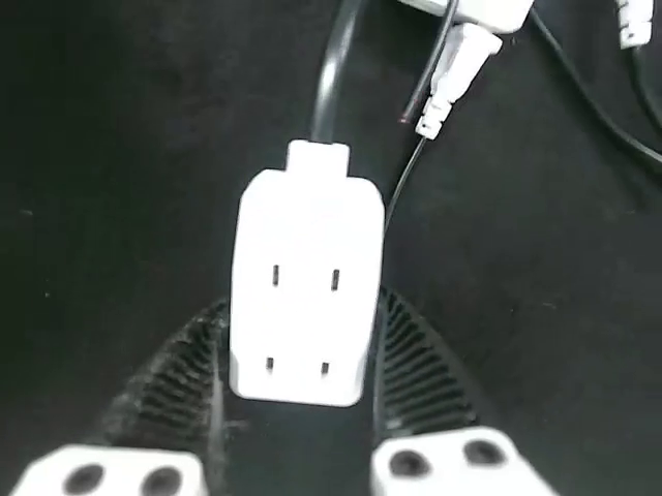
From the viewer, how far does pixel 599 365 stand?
0.742 ft

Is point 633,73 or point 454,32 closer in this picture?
point 454,32

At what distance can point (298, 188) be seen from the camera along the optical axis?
4.42 inches

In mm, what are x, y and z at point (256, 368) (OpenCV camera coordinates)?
(-21, 30, 117)

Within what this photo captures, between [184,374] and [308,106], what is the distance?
0.112 m

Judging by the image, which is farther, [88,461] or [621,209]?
[621,209]

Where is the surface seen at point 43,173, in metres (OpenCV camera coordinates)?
(-0.103, -0.026, 0.162)

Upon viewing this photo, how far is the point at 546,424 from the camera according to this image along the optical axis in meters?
0.228

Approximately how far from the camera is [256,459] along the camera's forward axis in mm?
203

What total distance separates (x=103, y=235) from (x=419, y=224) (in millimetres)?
121

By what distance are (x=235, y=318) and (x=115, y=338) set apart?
9.1 centimetres

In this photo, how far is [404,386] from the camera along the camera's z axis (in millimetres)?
95

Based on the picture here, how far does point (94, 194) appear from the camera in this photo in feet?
0.546

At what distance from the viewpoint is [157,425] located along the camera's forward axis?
0.276 feet

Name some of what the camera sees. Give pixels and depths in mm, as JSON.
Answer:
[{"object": "white outlet block", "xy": [302, 300], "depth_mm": 114}, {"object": "small plug", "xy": [455, 67], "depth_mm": 162}]

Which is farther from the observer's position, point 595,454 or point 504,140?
point 595,454

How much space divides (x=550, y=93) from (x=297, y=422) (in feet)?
0.572

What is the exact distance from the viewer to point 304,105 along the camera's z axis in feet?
0.570
